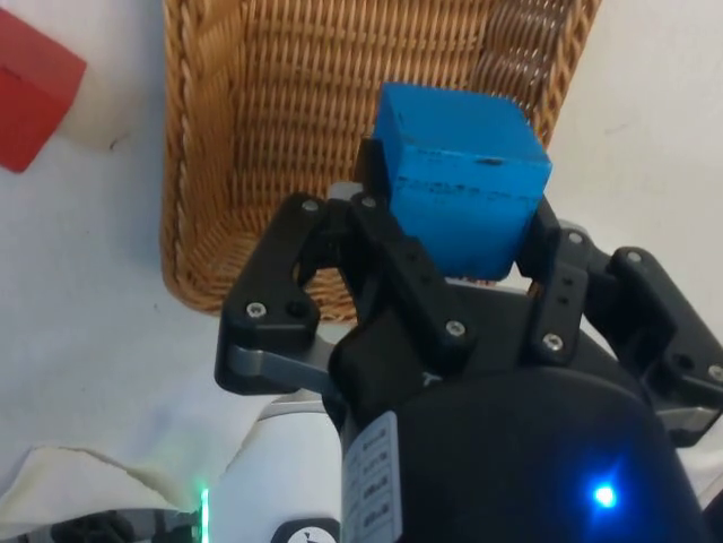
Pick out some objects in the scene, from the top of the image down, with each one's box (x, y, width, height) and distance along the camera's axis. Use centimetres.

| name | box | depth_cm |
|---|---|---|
| brown wicker basket | [162, 0, 439, 312] | 37.3 |
| red cube | [0, 8, 86, 165] | 31.8 |

